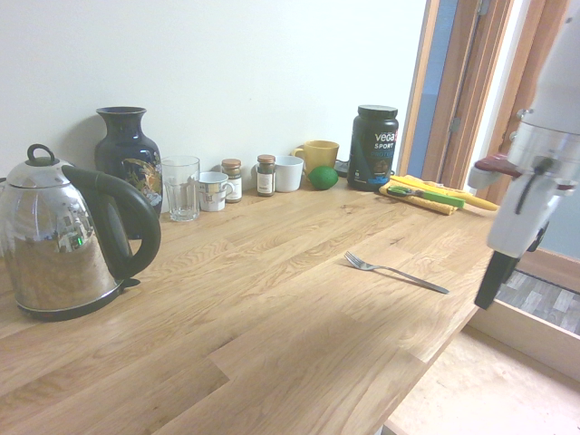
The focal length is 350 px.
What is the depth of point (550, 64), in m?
0.368
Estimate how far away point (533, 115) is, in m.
0.388
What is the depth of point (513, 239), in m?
0.368
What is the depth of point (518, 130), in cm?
40.9
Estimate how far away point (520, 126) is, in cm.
40.6
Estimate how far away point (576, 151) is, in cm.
36.4
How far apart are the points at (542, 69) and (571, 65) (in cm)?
3.7
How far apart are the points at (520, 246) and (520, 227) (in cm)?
2.2
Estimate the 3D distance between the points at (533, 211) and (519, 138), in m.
0.100
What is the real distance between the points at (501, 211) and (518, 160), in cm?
7.7
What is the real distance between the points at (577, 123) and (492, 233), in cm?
13.5
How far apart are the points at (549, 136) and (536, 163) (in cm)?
3.0
